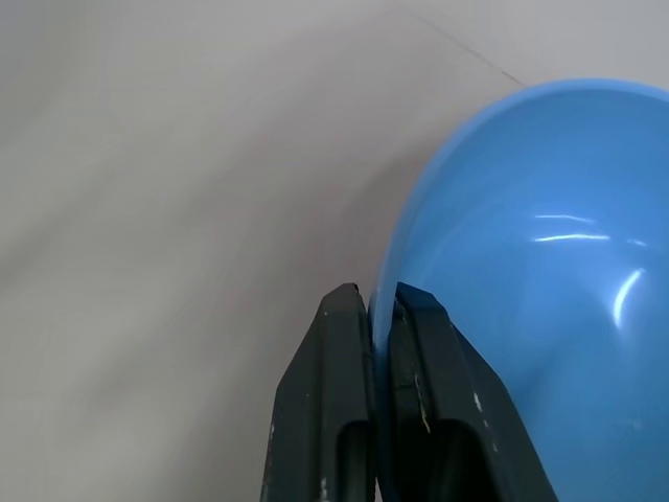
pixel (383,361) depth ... 0.071 m
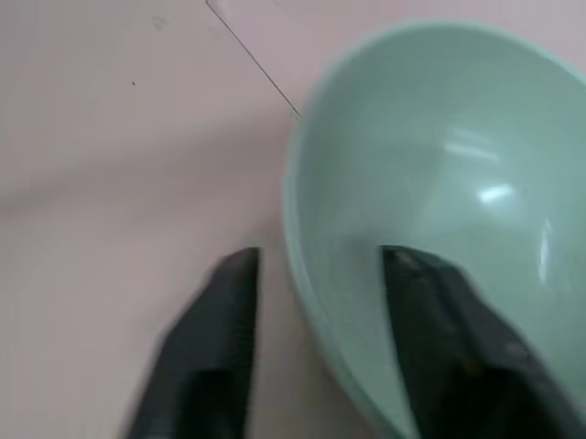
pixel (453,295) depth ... 0.068 m
